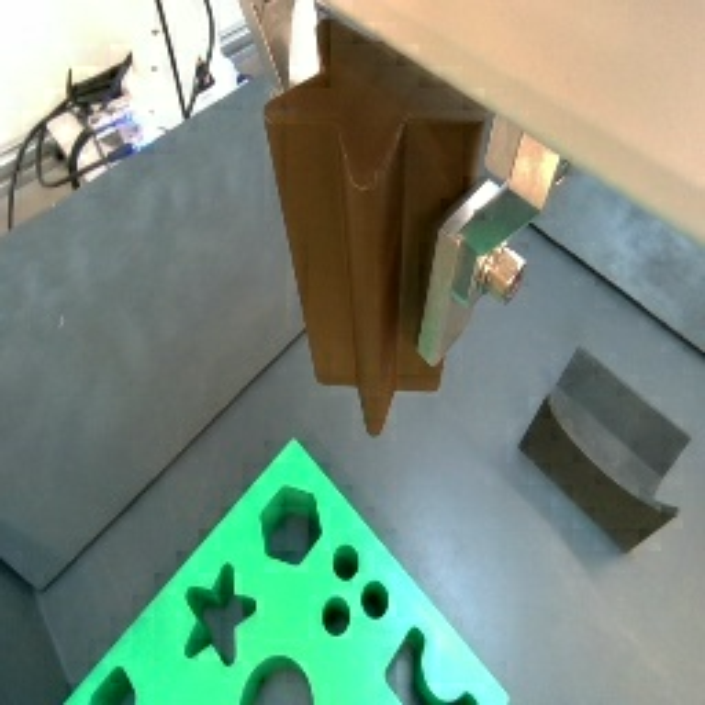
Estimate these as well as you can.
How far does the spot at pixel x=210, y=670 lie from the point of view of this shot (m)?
roughly 0.318 m
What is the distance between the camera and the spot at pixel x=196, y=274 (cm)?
roughly 44.2 cm
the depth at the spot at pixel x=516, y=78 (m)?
roughly 0.065 m
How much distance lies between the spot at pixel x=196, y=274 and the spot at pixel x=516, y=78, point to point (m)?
roughly 0.418 m
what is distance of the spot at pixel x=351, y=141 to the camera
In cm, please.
roughly 10.7 cm
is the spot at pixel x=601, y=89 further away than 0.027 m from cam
yes
